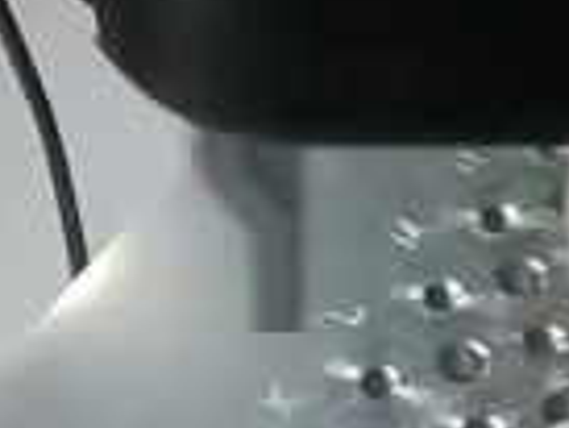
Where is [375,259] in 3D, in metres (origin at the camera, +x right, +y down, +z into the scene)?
(0.016, 0.008, 0.226)

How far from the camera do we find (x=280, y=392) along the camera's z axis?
0.211m

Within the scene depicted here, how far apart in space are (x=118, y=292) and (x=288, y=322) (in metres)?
0.033

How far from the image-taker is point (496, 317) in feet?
0.699

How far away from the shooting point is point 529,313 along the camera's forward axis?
0.212 metres

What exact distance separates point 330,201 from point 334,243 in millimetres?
10

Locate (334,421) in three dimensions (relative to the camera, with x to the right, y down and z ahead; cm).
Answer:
(0.8, 3.4, 20.6)

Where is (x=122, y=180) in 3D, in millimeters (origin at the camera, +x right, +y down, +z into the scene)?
(-158, -32, 1248)

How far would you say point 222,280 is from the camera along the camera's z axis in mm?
229

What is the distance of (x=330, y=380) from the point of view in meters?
0.211

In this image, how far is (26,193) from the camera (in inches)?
48.73

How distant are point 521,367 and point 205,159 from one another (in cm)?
7.8

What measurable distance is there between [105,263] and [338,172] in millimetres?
47

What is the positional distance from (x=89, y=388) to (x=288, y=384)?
3.5cm

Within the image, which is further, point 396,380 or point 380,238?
point 380,238

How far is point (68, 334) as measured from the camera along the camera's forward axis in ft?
0.745

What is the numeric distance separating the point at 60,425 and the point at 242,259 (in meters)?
0.044

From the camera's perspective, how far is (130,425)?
0.213 meters

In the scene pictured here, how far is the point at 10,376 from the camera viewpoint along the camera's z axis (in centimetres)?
22.3
